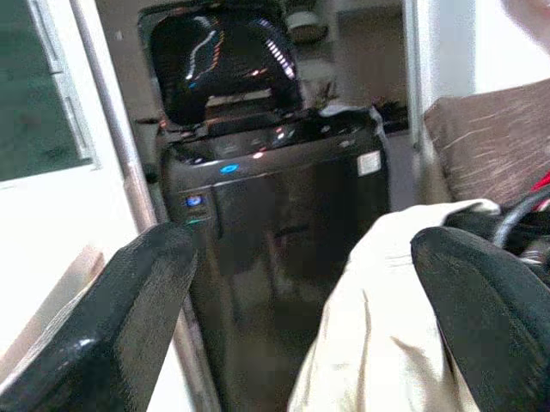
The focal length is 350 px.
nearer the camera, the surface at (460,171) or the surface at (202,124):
The surface at (460,171)
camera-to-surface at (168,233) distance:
0.09 meters
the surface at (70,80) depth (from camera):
0.49 meters
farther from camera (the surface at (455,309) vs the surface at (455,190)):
The surface at (455,190)
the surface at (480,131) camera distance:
0.56 meters
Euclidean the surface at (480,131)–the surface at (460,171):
0.07 meters
